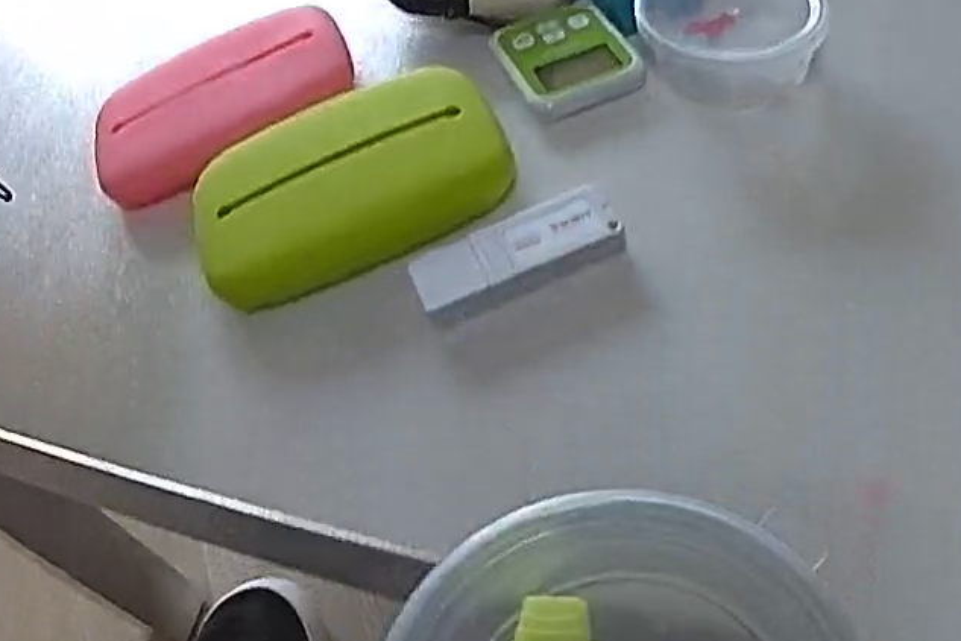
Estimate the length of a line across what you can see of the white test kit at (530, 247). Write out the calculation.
True size ≈ 5.7 cm
Endpoints: (417, 298), (612, 212)
Size in the image = √((612 − 417)² + (298 − 212)²) = 213 px
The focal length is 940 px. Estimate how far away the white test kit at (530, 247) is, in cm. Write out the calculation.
Depth = focal length × true size ÷ size in the image = 940 × 5.7 ÷ 213 = 25.2 cm
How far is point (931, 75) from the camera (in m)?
0.276
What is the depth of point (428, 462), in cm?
22.7
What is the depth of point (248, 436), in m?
0.236
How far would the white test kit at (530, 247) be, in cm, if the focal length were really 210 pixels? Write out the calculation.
Depth = focal length × true size ÷ size in the image = 210 × 5.7 ÷ 213 = 5.6 cm
